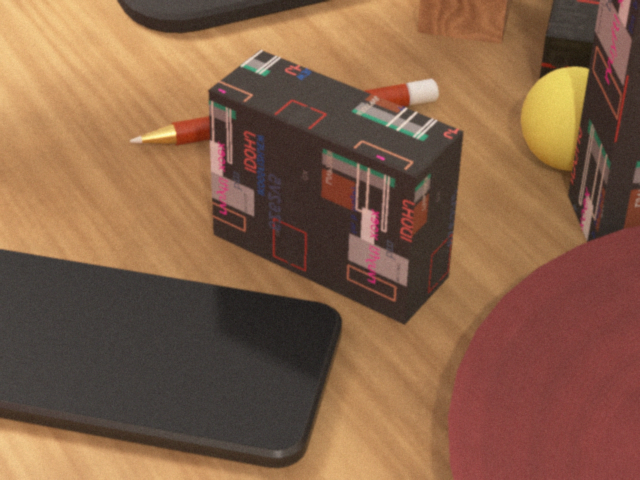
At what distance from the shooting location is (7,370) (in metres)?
0.486

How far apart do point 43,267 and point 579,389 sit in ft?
0.620

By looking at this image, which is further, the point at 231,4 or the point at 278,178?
the point at 231,4

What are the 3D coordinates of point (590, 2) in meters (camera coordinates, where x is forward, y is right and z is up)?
(0.624, 0.113, 0.099)

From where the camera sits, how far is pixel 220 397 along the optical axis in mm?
479

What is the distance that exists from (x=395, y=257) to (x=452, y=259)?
4.9 cm

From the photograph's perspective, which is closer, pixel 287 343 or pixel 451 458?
pixel 451 458

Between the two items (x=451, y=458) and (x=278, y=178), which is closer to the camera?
(x=451, y=458)

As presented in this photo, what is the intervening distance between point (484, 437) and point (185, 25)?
0.889 ft

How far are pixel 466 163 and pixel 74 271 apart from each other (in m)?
0.162

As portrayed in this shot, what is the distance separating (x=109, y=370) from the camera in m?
0.487

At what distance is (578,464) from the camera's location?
463 millimetres

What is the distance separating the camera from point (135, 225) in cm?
55.5

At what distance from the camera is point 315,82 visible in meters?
0.511

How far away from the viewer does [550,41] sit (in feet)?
1.990

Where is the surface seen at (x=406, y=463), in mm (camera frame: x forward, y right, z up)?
(470, 27, -70)

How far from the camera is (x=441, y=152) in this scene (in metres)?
0.484
